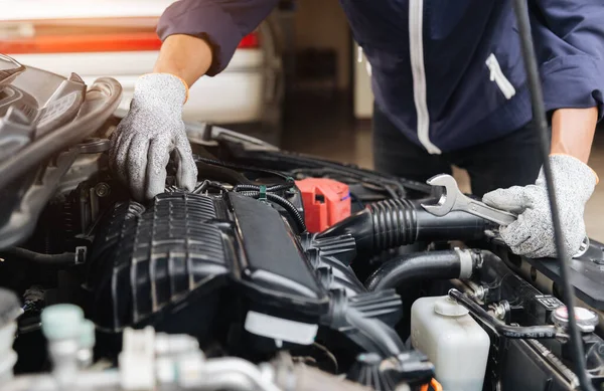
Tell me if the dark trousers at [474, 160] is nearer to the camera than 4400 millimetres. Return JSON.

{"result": true}

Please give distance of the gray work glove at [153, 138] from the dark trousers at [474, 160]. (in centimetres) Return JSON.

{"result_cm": 84.5}

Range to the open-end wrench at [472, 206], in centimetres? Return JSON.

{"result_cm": 142.4}

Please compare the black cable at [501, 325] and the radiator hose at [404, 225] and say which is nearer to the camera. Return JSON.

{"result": "black cable"}

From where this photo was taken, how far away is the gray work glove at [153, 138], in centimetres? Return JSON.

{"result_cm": 149.0}

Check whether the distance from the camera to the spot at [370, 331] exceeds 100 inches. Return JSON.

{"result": false}

